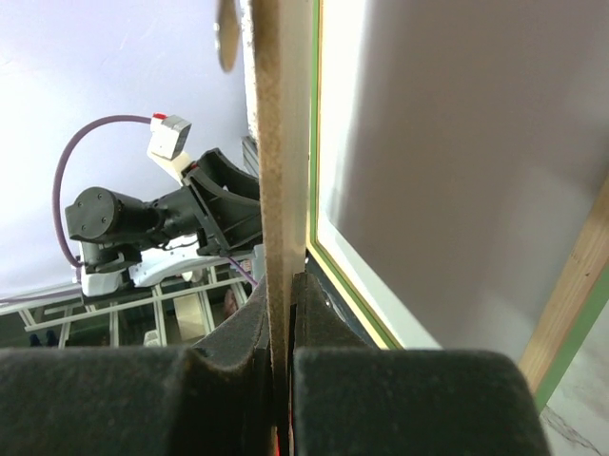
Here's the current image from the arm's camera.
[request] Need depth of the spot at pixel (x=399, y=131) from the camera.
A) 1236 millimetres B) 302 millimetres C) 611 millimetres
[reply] B) 302 millimetres
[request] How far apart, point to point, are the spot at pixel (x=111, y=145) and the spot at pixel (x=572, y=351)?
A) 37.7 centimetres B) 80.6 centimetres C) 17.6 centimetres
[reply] B) 80.6 centimetres
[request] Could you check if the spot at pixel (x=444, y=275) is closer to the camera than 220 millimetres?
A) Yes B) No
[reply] B) No
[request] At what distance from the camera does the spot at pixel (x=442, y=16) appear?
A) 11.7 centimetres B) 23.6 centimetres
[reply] B) 23.6 centimetres
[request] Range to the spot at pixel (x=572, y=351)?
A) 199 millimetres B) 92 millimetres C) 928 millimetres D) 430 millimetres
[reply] A) 199 millimetres
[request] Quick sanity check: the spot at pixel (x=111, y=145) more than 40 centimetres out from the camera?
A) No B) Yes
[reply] B) Yes
